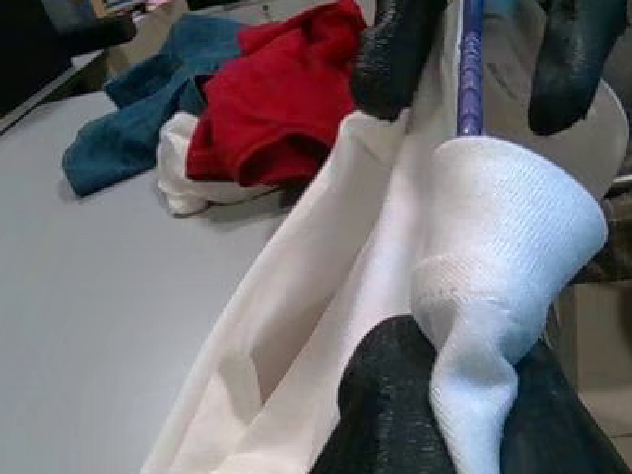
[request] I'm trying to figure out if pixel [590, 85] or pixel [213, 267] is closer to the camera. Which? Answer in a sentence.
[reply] Pixel [590, 85] is the nearer one.
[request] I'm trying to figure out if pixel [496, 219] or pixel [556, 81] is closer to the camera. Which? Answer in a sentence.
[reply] Pixel [496, 219] is the nearer one.
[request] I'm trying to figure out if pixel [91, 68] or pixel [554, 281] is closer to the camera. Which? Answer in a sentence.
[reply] Pixel [554, 281] is the nearer one.
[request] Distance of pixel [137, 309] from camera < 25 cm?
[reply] no
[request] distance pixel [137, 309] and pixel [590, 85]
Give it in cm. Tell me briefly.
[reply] Somewhere around 43.0 cm.
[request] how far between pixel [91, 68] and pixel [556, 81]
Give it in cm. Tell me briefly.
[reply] About 138.5 cm, straight-line.
